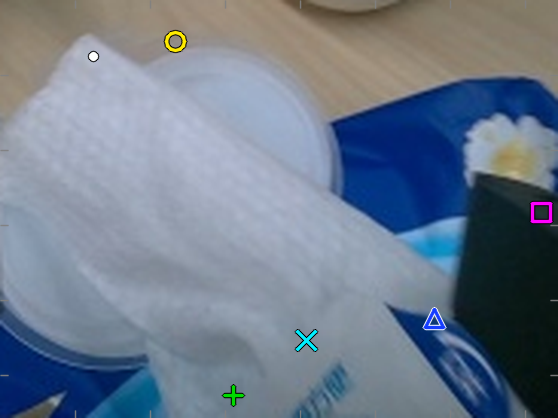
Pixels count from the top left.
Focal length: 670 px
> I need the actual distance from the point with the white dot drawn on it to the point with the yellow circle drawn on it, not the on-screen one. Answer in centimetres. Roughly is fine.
roughly 9 cm
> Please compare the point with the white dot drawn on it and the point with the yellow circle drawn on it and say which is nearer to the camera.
The point with the white dot drawn on it.
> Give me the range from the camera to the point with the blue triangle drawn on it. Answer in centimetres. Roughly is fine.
Maybe 10 cm.
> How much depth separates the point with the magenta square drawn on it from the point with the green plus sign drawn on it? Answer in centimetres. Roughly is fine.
The point with the green plus sign drawn on it is farther by 3 cm.
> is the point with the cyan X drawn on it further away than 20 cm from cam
Nope.
